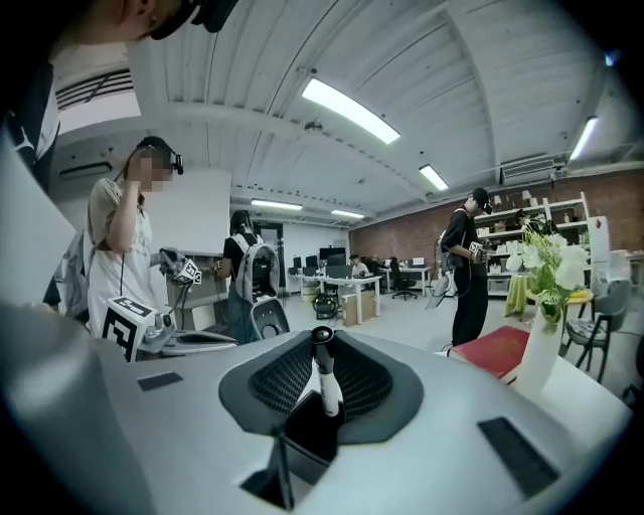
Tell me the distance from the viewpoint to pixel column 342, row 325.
About 2425 mm.

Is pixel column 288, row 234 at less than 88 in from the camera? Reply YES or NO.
NO.

